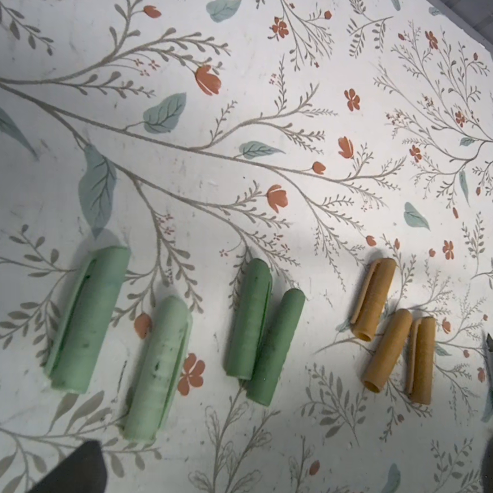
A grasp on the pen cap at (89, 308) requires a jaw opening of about 2 cm.
